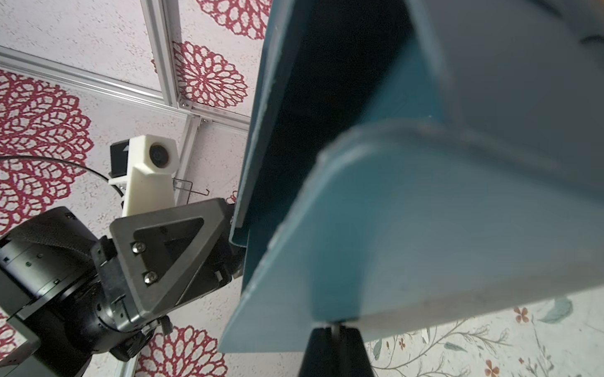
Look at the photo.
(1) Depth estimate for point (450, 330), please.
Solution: It's 10.7 inches away.
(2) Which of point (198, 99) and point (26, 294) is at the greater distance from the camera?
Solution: Point (198, 99) is more distant.
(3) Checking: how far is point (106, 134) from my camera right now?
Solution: That's 29.1 inches.
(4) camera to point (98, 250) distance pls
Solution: The depth is 8.8 inches.
